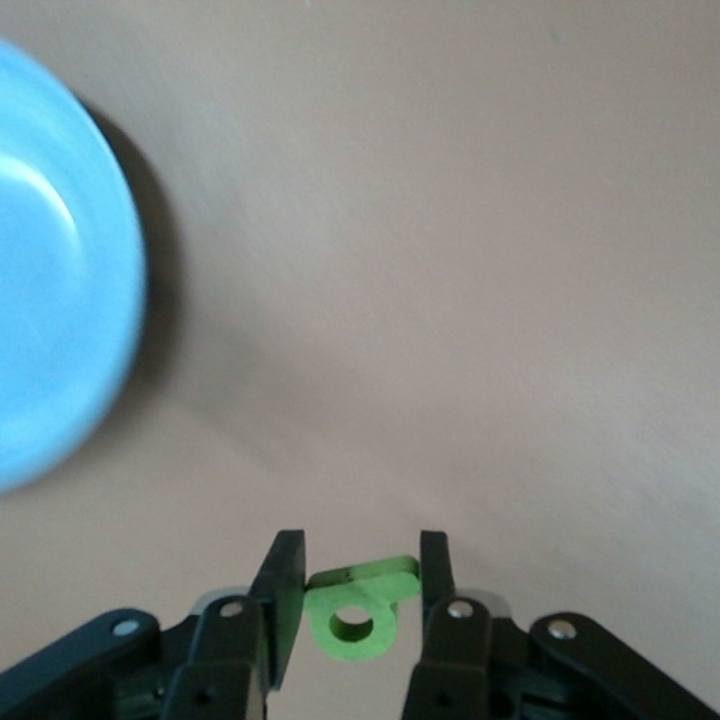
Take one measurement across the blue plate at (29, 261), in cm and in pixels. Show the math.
True size ≈ 17.7 cm
Opposite edges: (27, 56), (27, 480)
Size in the image = 480 - 56 = 424 px
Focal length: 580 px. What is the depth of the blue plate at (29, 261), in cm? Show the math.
Distance from the camera = focal length · true size / size in the image = 580 · 17.7 / 424 = 24.2 cm
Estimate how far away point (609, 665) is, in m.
0.10
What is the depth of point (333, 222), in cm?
25.8
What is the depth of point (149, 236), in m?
0.26
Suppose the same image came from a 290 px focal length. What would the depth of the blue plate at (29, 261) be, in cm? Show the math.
Distance from the camera = focal length · true size / size in the image = 290 · 17.7 / 424 = 12.1 cm
